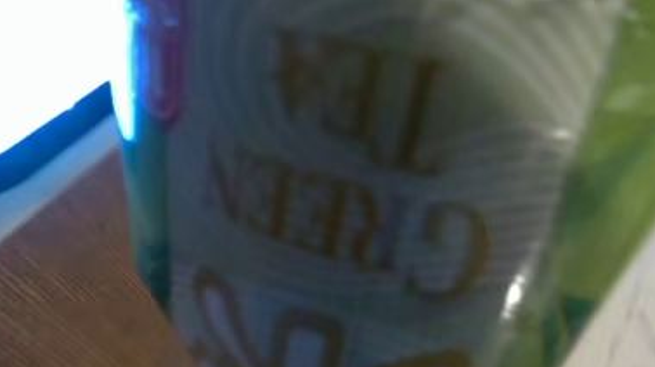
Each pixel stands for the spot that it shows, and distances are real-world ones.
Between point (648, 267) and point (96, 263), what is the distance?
226mm

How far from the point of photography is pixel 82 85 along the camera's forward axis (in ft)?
0.375

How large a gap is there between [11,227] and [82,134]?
0.021m

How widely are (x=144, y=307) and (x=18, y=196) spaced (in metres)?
0.137

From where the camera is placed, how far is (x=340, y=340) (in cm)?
6.3

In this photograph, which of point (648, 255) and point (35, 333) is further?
point (648, 255)

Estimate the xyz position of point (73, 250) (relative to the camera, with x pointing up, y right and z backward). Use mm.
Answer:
(-23, -88, -203)

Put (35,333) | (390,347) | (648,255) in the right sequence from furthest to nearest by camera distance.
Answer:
1. (648,255)
2. (35,333)
3. (390,347)

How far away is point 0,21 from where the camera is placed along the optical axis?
102 millimetres

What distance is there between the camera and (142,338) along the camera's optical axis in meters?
0.231

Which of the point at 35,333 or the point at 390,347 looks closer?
the point at 390,347

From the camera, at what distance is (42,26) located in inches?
4.25

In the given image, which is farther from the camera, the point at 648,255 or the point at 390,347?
the point at 648,255

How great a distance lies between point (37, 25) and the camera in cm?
10.7

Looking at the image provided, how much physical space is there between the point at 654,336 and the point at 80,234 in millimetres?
262

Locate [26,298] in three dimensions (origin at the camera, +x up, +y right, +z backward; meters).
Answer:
(-0.036, -0.095, -0.185)

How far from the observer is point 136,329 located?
228 millimetres

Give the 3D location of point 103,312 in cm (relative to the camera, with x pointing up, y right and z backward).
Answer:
(-4.7, -8.2, -21.3)

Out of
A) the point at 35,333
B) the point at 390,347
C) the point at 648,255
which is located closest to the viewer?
the point at 390,347

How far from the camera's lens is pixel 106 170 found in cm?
21.8

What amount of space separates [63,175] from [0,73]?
2.1 cm

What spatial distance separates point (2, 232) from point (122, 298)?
123 mm

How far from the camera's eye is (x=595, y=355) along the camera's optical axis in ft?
0.953
